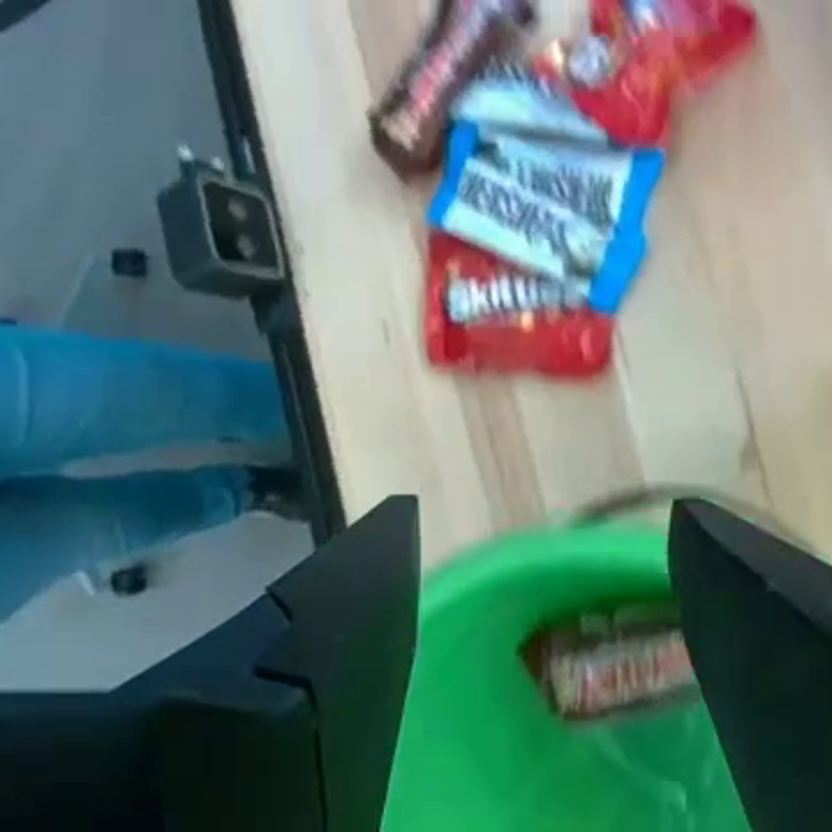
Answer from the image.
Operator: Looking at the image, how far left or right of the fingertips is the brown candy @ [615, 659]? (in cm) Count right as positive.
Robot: +3.2
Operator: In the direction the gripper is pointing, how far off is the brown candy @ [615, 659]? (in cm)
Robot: 11.8
